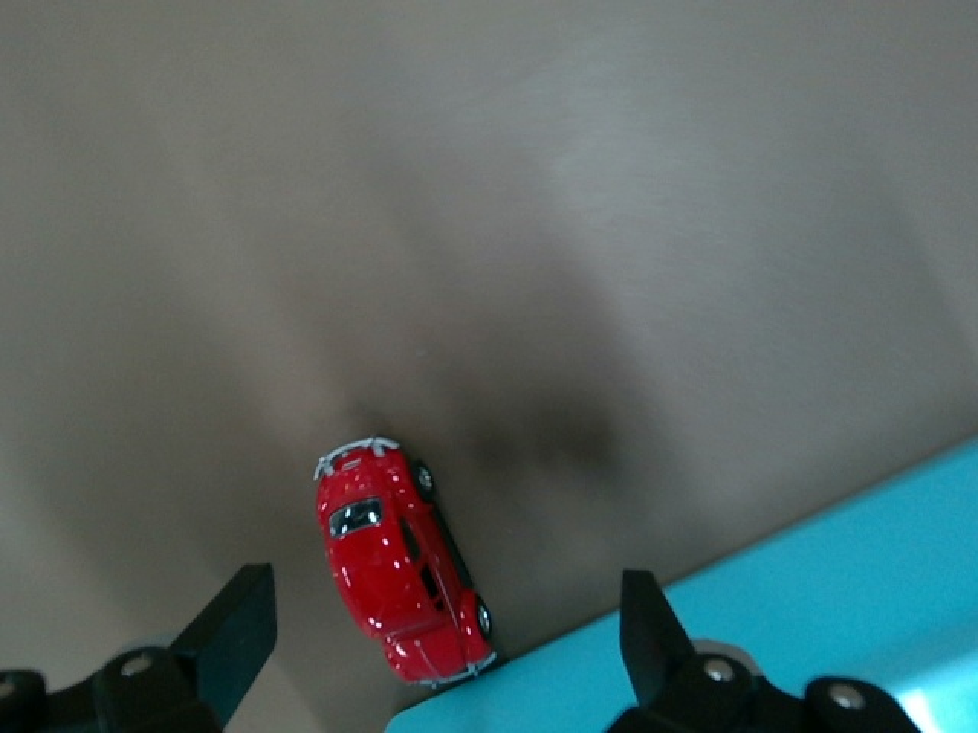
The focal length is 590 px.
Query: 0.1m of clearance, enough for the toy at (402, 579)? Answer yes or no.
Result: yes
Query: Give me the depth of the toy at (402, 579). Use meters.
Result: 0.225
Query: Okay, and how long is the toy at (402, 579) in meters?
Result: 0.108
